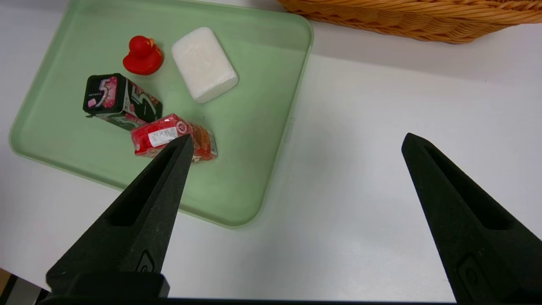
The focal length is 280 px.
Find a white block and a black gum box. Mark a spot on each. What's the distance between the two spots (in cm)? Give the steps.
White block: at (208, 72), depth ≈ 32.6 cm
Black gum box: at (119, 103), depth ≈ 27.9 cm
Offset across the image ≈ 9.1 cm
Depth offset = 32.6 − 27.9 = 4.7 cm
Straight-line distance = √(offset across the image² + depth offset²) = √(9.1² + 4.7²) = 10.2 cm
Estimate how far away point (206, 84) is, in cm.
32.3
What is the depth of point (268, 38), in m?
0.353
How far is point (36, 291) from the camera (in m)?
0.418
